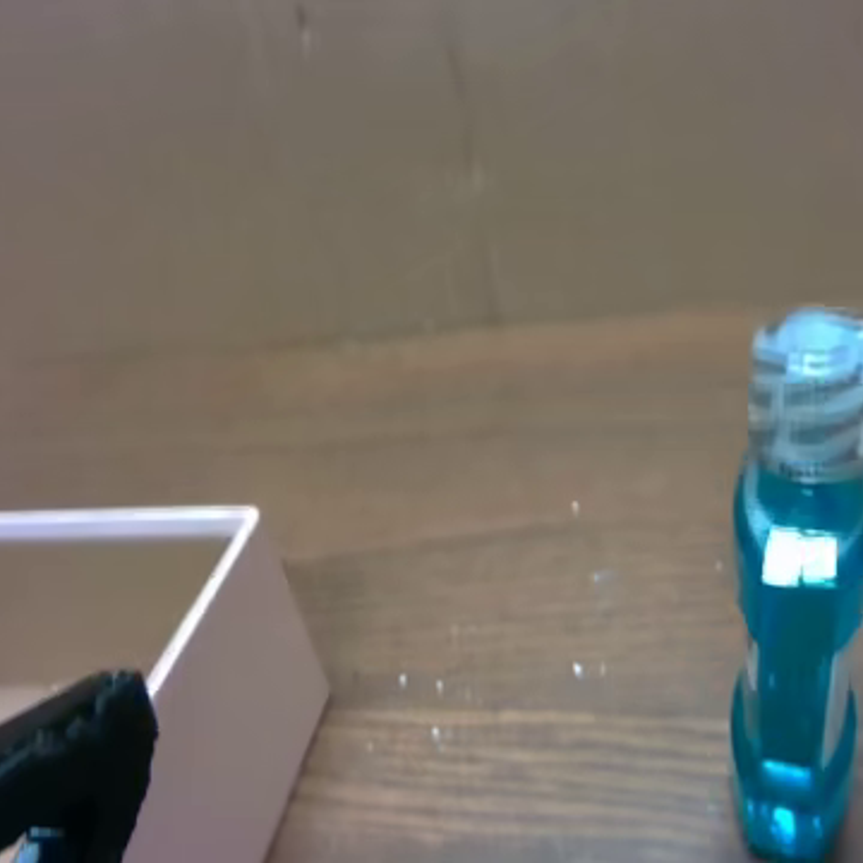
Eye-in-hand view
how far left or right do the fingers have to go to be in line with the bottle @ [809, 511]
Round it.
8 centimeters to the right
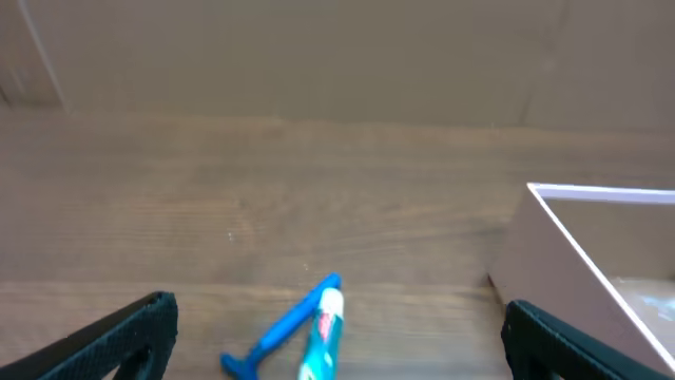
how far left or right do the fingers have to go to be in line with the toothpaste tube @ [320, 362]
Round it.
1 centimeter to the left
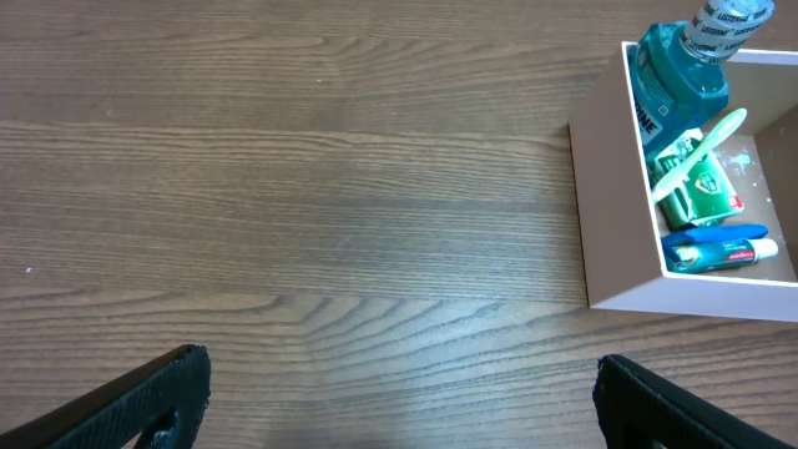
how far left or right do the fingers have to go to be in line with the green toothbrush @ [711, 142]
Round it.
26 centimeters to the right
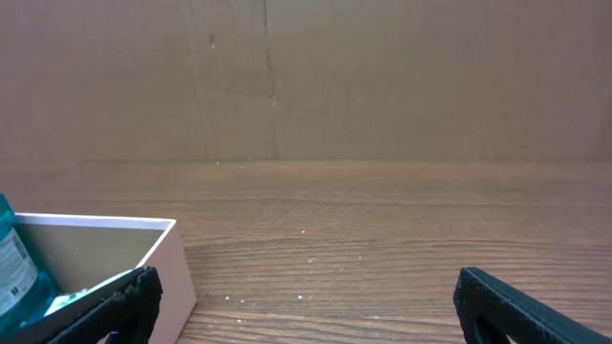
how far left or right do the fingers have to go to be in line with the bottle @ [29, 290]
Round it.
26 centimeters to the left
